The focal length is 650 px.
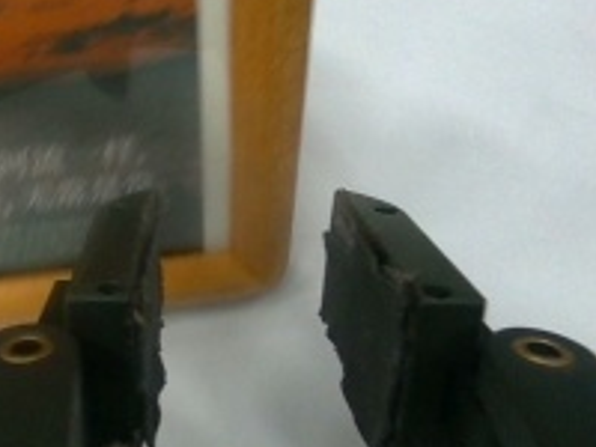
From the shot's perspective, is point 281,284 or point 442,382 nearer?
point 442,382

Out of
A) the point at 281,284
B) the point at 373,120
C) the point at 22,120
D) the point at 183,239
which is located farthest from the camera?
the point at 373,120

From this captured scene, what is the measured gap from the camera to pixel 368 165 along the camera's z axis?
188 millimetres

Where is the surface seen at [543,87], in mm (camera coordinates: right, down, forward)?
(73, -41, 211)

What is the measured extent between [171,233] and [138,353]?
67 mm

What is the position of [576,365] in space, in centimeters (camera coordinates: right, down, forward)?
(2.9, 1.5, 7.5)

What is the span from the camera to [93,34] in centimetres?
11.0

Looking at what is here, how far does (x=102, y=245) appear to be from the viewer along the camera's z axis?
8.3cm

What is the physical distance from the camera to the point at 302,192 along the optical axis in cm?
18.1

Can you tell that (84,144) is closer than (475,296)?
No

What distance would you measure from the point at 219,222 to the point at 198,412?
44 millimetres

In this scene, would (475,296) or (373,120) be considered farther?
(373,120)

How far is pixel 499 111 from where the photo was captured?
20.4 centimetres

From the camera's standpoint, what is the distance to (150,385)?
0.079 metres

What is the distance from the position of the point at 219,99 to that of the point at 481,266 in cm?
8.6

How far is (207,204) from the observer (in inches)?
5.48

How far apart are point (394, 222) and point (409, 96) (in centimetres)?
11.5

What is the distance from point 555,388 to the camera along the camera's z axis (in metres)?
0.070

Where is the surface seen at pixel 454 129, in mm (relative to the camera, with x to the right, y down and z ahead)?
(44, -27, 199)

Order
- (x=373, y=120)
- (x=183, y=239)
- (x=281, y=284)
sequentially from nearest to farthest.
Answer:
(x=183, y=239)
(x=281, y=284)
(x=373, y=120)

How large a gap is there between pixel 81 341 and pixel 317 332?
0.314 ft

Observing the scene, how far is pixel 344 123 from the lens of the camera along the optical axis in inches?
7.71

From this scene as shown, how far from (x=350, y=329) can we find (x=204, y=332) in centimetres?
6.8
